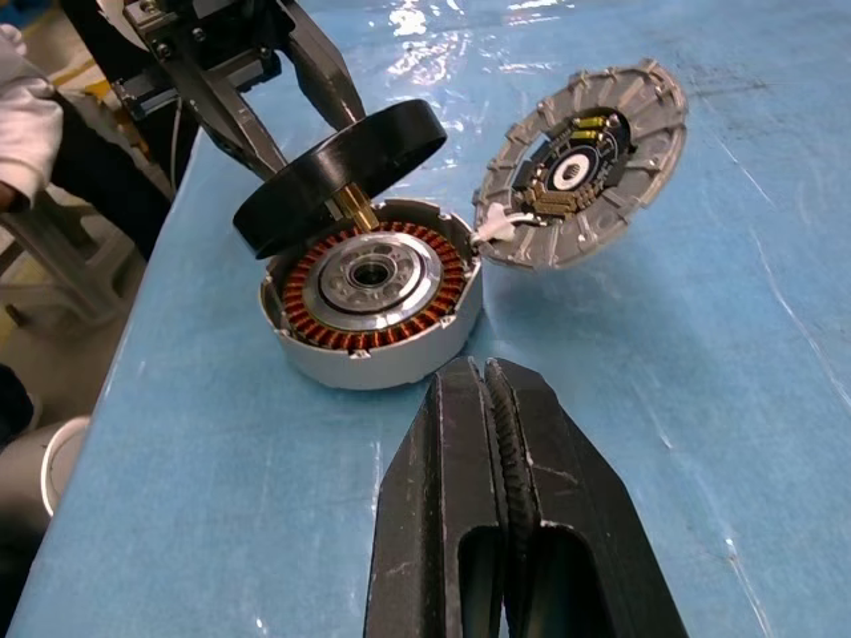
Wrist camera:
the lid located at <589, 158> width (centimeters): 8.8
